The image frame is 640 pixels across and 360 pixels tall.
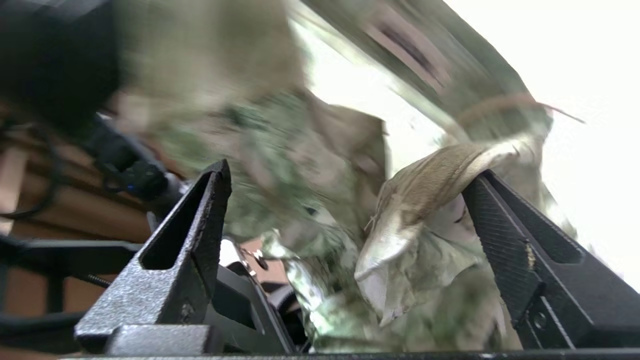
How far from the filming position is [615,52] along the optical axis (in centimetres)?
42.6

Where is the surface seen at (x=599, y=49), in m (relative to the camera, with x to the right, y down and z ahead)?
(0.385, -0.186, 0.438)

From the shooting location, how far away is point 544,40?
0.482m

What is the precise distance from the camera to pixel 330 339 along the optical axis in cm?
43.4

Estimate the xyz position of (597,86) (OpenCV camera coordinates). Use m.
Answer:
(0.367, -0.129, 0.421)

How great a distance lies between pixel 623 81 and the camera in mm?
408

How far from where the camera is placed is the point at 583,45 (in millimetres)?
451

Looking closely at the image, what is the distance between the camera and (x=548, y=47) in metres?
0.476

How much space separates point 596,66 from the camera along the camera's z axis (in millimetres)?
431

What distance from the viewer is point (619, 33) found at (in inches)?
17.08
